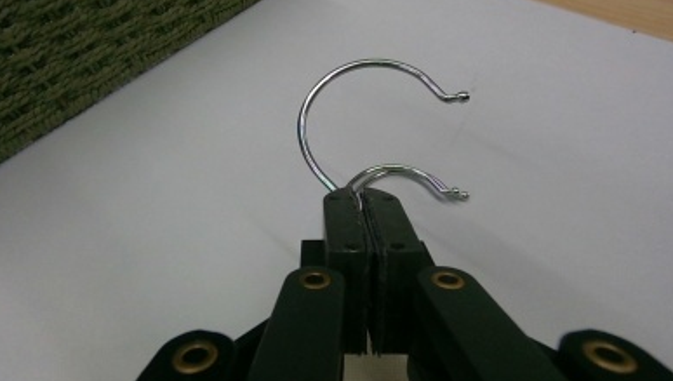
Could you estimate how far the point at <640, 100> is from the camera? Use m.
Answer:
Approx. 0.195 m
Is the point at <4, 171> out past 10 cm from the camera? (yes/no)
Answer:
Yes
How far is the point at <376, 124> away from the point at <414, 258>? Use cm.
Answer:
Approx. 13.3 cm
